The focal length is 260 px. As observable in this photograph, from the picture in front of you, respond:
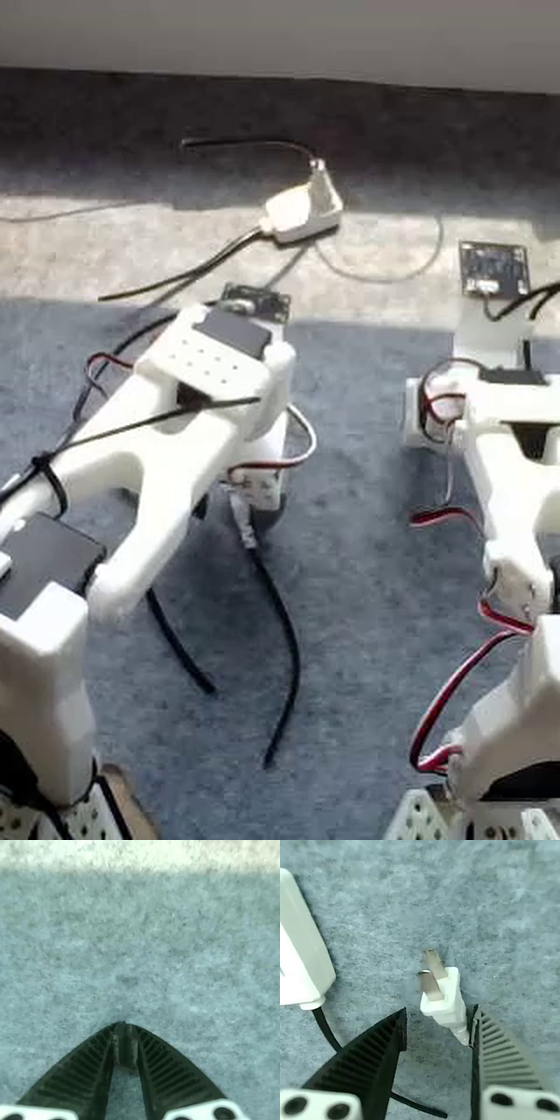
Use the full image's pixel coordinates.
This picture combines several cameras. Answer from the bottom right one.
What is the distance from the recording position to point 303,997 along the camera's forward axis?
0.11 metres

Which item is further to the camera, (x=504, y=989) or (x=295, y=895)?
(x=504, y=989)

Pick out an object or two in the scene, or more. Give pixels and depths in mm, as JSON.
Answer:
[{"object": "white two-prong plug", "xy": [441, 994], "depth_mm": 105}]

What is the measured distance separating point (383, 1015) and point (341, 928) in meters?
0.05

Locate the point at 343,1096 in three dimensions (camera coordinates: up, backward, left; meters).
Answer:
(-0.032, -0.073, 0.021)

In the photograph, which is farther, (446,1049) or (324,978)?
(446,1049)

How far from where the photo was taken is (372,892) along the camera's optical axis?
0.323 feet

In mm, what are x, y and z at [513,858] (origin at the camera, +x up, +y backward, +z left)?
(40, -88, -31)

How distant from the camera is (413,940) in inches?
4.27

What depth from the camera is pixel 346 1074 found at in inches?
3.42

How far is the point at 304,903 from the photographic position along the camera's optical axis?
10.0 centimetres

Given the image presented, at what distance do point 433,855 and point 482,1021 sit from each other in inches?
2.65

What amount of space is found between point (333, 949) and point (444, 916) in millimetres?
50

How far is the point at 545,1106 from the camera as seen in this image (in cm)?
7.2

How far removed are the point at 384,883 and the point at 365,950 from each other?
3.0 centimetres

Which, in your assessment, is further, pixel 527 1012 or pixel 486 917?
pixel 527 1012

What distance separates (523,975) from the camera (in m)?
0.11

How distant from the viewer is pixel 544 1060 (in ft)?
0.47
